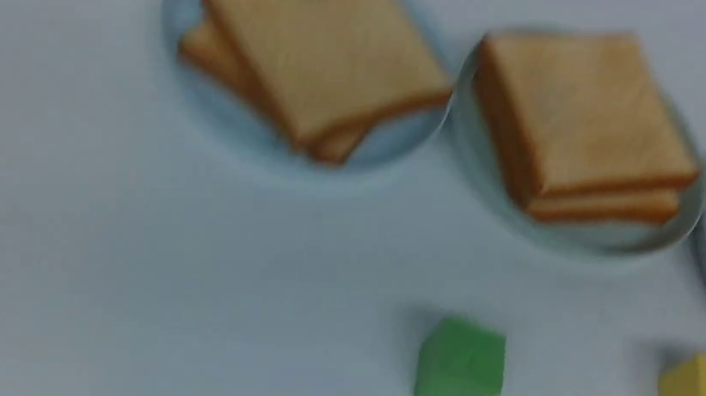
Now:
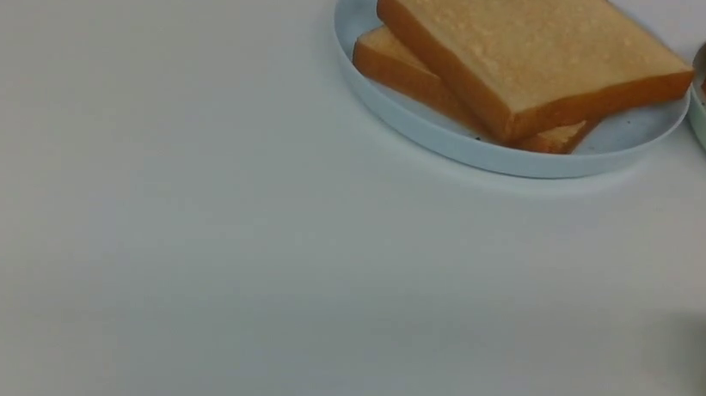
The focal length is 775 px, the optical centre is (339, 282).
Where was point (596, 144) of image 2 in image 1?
[371, 147]
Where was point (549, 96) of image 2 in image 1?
[331, 115]
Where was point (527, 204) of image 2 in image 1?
[310, 197]
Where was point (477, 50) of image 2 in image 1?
[279, 63]
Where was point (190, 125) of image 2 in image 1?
[27, 113]
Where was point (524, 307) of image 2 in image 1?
[293, 292]
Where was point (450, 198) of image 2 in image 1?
[248, 191]
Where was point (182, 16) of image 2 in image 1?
out of view
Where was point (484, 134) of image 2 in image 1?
[281, 134]
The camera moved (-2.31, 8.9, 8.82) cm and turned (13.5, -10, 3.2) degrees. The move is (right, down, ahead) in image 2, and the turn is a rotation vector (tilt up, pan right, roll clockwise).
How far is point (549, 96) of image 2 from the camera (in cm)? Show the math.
In image 1: (331, 115)
Lens distortion: small
Without the rotation = (331, 115) rotated by (-13.5, 10, -3.2) degrees = (462, 296)
Parallax in y = 296 - 96 = 200 px
Pixels from centre = 296 - 282 = 14 px
Depth = (focal length * move down - pixels from centre * move ahead) / parallax = (775 * 8.9 - 14 * 8.82) / 200 = (6897.5 - 123.48) / 200 = 6774.02 / 200 = 33.9 cm
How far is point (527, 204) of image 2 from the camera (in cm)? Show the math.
In image 1: (310, 197)
Lens distortion: small
Without the rotation = (310, 197) rotated by (-13.5, 10, -3.2) degrees = (447, 379)
Parallax in y = 379 - 204 = 175 px
Pixels from centre = 379 - 282 = 97 px
Depth = (focal length * move down - pixels from centre * move ahead) / parallax = (775 * 8.9 - 97 * 8.82) / 175 = (6897.5 - 855.54) / 175 = 6041.96 / 175 = 34.5 cm
